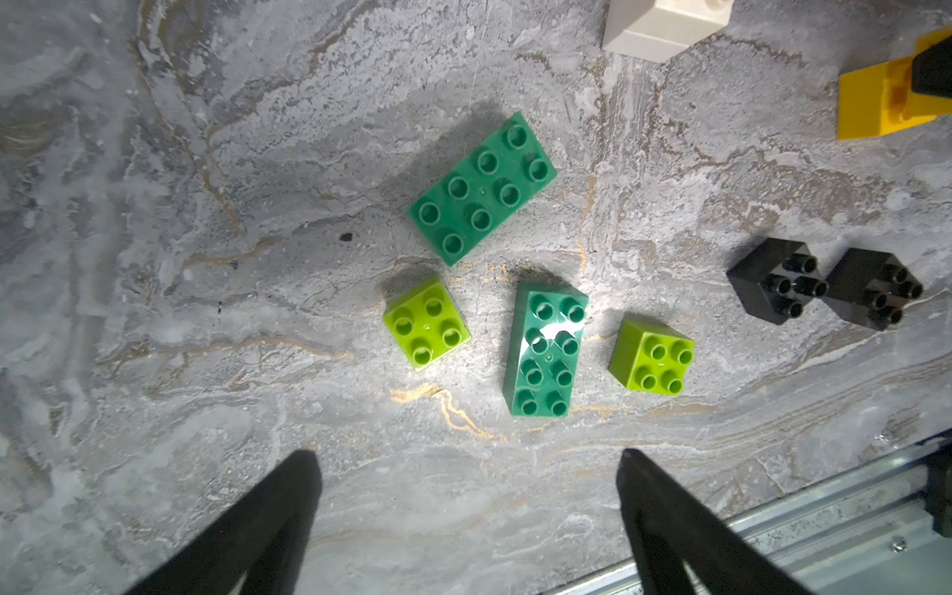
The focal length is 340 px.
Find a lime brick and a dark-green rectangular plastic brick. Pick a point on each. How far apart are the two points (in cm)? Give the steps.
Lime brick: pixel (424, 323), depth ≈ 15.4 cm
Dark-green rectangular plastic brick: pixel (507, 170), depth ≈ 14.3 cm
Difference in the image plane ≈ 7.2 cm
Depth difference = 15.4 - 14.3 = 1.1 cm
Distance = √(difference in the image plane² + depth difference²) = √(7.2² + 1.1²) = 7.3 cm
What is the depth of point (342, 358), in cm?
17.2
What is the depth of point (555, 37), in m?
0.151
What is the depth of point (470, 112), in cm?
15.3
